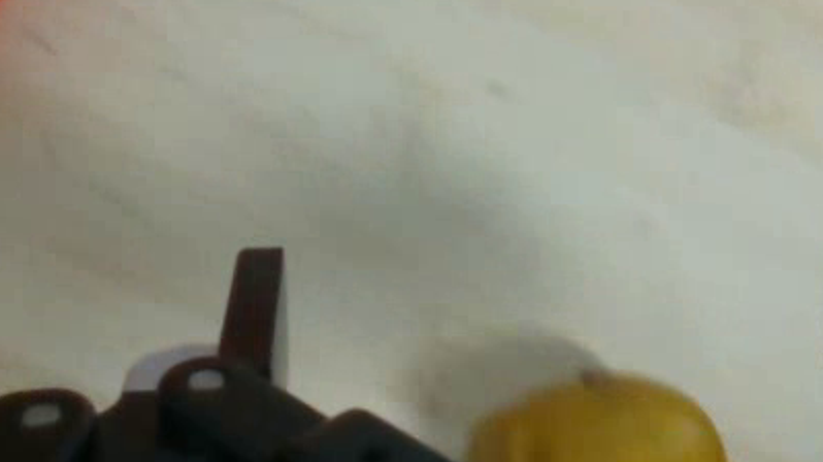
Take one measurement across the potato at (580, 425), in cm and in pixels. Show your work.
Physical span ≈ 4.8 cm
Edges: (471, 434), (707, 416)
Span in pixels = √((707 − 471)² + (434 − 416)²) = 237 px
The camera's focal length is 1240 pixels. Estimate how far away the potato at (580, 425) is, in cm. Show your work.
Depth = focal length × physical span / span in pixels = 1240 × 4.8 / 237 = 25.1 cm
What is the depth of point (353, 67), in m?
0.294
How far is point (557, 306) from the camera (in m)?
0.295
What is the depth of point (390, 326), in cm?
28.5
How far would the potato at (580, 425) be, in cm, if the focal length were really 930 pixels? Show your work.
Depth = focal length × physical span / span in pixels = 930 × 4.8 / 237 = 18.8 cm
